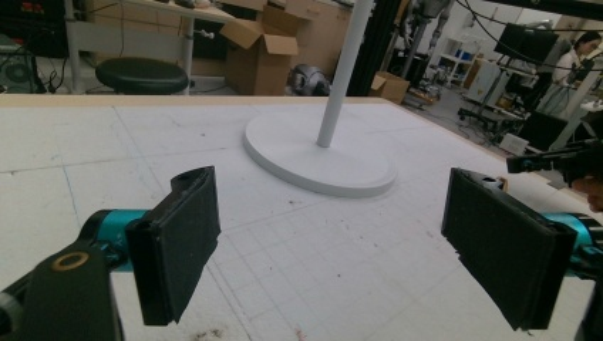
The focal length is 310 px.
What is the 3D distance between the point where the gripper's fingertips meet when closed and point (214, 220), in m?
0.043

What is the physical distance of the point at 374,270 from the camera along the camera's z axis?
0.249 metres

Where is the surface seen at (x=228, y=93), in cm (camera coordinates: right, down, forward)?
(-56.7, -59.8, 241.9)

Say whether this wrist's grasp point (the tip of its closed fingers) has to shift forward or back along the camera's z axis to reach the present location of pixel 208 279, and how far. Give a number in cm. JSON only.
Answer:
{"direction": "forward", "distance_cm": 9.1}

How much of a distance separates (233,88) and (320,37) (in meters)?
1.068

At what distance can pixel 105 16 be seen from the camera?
1839 millimetres

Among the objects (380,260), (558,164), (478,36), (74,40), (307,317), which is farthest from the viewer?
(478,36)

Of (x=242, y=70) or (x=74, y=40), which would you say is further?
(x=242, y=70)

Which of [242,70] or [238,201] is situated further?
[242,70]

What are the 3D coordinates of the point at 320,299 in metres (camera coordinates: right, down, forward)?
(0.014, 0.090, 0.211)

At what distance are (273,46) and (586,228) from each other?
7.183 feet

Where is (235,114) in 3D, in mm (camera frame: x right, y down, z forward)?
(-97, -82, 462)

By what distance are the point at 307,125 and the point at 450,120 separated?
128.69 inches

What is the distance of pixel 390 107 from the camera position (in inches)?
28.84

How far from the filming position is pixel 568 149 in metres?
0.423

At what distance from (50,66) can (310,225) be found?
229.2cm

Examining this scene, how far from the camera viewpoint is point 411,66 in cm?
363.9

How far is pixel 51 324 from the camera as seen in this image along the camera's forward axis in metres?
0.045

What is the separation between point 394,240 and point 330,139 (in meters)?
0.166

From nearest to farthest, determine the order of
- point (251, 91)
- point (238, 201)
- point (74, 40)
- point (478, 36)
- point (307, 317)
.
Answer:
point (307, 317) < point (238, 201) < point (74, 40) < point (251, 91) < point (478, 36)

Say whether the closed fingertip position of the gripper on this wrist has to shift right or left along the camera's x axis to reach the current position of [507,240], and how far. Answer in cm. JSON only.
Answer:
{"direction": "right", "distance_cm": 3.9}

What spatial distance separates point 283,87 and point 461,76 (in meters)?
3.492

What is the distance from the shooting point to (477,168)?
519 mm

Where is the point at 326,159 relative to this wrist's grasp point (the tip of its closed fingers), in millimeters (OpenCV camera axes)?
(21, -18, 265)

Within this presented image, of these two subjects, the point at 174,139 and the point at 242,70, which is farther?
the point at 242,70

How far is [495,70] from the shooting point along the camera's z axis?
11.609 feet

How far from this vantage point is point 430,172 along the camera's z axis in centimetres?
45.1
